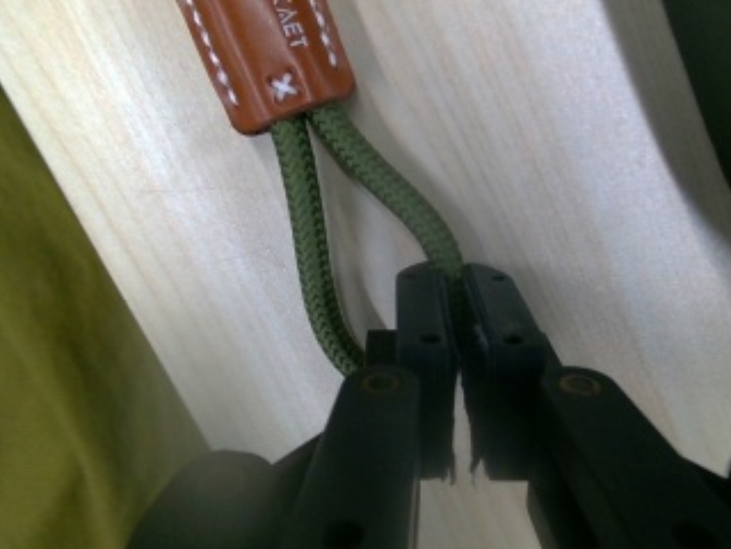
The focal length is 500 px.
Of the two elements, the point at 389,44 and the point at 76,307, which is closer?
the point at 389,44

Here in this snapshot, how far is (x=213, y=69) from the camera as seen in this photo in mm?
97

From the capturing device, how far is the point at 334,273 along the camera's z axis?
0.114m

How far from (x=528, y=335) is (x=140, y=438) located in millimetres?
173

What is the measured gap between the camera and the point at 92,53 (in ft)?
0.367

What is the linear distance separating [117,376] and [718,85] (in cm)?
19.8

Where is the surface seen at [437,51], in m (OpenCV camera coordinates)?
(0.014, -0.044, 0.097)

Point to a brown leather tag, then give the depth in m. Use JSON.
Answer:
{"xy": [270, 53], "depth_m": 0.092}

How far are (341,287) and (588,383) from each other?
0.201 ft

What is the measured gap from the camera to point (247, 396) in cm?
12.6

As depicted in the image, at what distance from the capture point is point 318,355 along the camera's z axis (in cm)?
11.9

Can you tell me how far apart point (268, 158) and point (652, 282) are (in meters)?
0.086

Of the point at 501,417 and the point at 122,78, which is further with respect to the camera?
the point at 122,78

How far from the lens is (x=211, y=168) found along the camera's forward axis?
0.113 m

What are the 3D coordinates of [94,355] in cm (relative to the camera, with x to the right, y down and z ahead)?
(-9.6, 2.9, 18.4)

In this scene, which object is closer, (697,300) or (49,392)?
(697,300)

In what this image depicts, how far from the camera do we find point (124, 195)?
11.9cm

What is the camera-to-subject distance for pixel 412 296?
83mm
